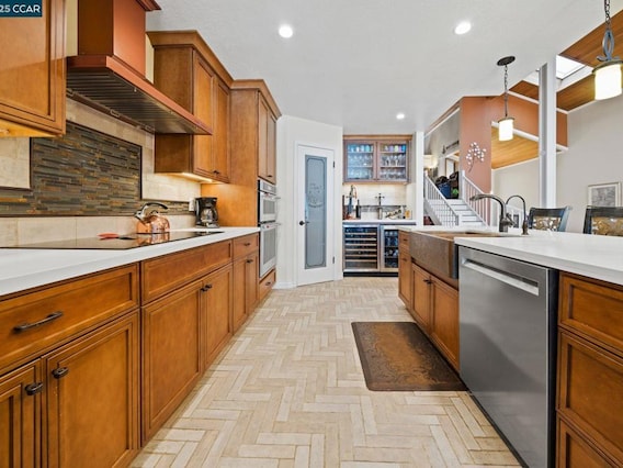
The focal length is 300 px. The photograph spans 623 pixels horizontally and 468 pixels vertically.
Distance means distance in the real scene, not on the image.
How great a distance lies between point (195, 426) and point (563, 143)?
9599mm

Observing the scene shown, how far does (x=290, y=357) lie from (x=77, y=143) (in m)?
1.89

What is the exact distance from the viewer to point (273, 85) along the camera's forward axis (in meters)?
3.38

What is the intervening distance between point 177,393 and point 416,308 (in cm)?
199

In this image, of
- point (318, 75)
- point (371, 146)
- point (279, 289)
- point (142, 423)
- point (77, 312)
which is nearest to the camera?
point (77, 312)

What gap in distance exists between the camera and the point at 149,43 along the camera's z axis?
2.30 m

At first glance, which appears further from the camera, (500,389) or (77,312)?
(500,389)

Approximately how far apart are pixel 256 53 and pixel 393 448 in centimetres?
310

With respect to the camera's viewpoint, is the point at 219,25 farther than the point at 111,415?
Yes

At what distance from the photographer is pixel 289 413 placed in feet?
5.21

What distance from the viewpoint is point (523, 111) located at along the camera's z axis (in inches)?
267

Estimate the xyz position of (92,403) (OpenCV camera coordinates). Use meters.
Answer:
(-0.70, 0.55, 0.99)

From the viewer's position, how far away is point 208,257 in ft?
6.41

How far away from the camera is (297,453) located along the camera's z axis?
1.32 meters

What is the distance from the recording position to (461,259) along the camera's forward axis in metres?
1.67

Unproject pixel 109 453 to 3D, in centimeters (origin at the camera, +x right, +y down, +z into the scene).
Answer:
(-70, 76, 107)

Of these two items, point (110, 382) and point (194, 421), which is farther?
point (194, 421)

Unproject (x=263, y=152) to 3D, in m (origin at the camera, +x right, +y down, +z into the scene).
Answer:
(-0.55, -0.97, 3.53)

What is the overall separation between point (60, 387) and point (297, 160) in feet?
12.7

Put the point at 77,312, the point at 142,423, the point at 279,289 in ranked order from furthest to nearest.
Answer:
the point at 279,289 → the point at 142,423 → the point at 77,312

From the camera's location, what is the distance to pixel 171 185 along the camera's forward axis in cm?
273

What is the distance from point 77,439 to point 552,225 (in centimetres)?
325

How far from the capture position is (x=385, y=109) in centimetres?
407
